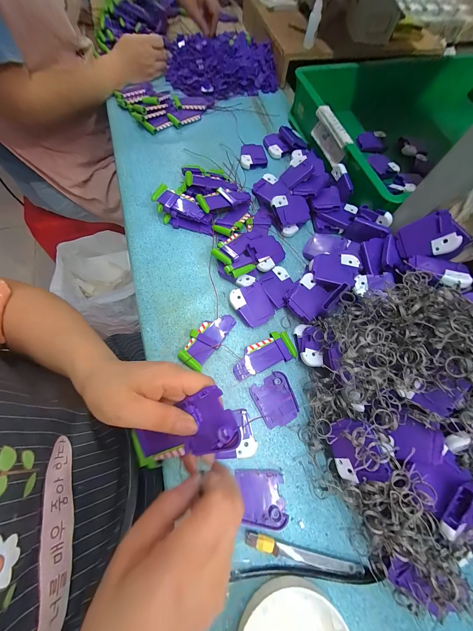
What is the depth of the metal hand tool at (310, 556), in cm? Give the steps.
Opposite edges: (245, 537), (363, 573)
True size across the view: about 12.9 cm
Size in pixels = sqrt((363 - 245)^2 + (573 - 537)^2) = 123 px
Focal length: about 230 px
Depth = focal length * true size / size in pixels = 230 * 12.9 / 123 = 24.1 cm
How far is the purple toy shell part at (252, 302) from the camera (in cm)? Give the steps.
Opposite edges: (239, 288), (260, 326)
True size across the view: about 6.4 cm
Size in pixels = sqrt((260 - 239)^2 + (326 - 288)^2) = 43 px
Depth = focal length * true size / size in pixels = 230 * 6.4 / 43 = 34.2 cm
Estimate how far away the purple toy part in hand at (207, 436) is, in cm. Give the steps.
Opposite edges: (132, 439), (234, 417)
True size across the view: about 9.6 cm
Size in pixels = sqrt((234 - 132)^2 + (439 - 417)^2) = 104 px
Depth = focal length * true size / size in pixels = 230 * 9.6 / 104 = 21.2 cm
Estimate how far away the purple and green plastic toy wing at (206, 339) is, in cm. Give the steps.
Opposite edges: (227, 314), (187, 366)
True size across the view: about 9.2 cm
Size in pixels = sqrt((227 - 187)^2 + (366 - 314)^2) = 66 px
Depth = focal length * true size / size in pixels = 230 * 9.2 / 66 = 32.1 cm
